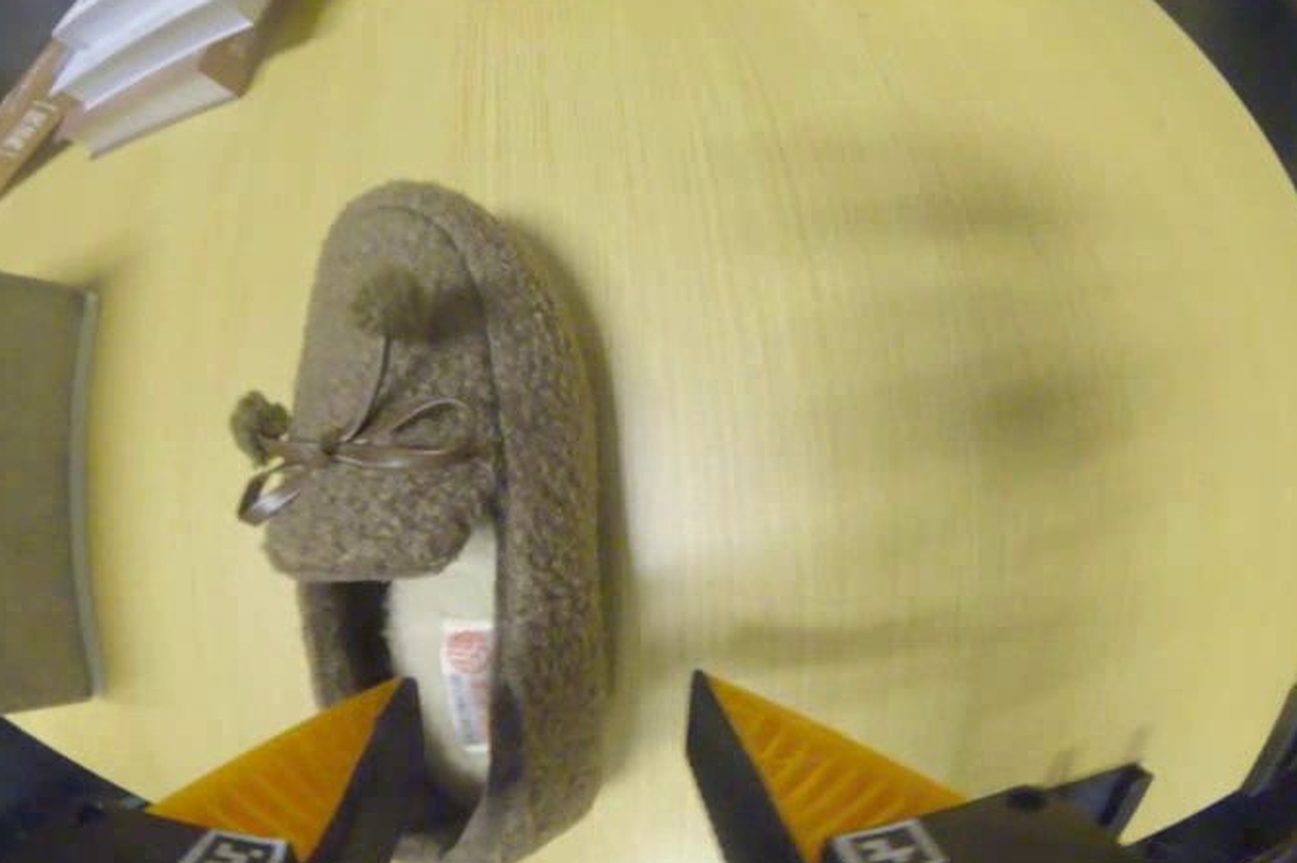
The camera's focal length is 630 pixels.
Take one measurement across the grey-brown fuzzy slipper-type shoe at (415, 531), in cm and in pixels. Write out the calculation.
Physical span ≈ 8.9 cm
Endpoints: (268, 544), (596, 516)
Span in pixels = √((596 − 268)² + (544 − 516)²) = 329 px
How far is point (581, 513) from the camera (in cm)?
17.3
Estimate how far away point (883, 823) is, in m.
0.07
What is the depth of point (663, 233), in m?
0.22
